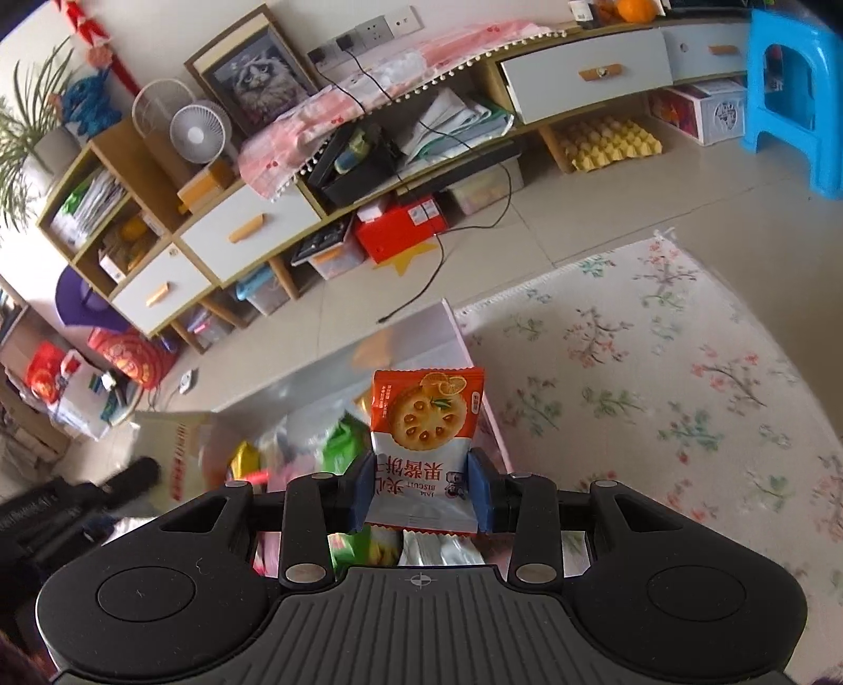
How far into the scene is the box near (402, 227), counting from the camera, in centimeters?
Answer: The estimated depth of the box near (402, 227) from the camera is 95.9 cm.
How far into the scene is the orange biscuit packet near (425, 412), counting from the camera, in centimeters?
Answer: The estimated depth of the orange biscuit packet near (425, 412) from the camera is 12.1 cm.
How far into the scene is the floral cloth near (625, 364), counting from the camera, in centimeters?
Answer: The estimated depth of the floral cloth near (625, 364) from the camera is 24.1 cm.
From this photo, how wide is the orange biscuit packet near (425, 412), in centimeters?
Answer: The physical width of the orange biscuit packet near (425, 412) comes out to 3.0 cm.
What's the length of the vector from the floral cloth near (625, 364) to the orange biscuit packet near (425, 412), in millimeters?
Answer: The actual distance between the floral cloth near (625, 364) and the orange biscuit packet near (425, 412) is close to 182 mm.
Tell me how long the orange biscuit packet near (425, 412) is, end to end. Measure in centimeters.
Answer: The longest visible dimension of the orange biscuit packet near (425, 412) is 5.2 cm.
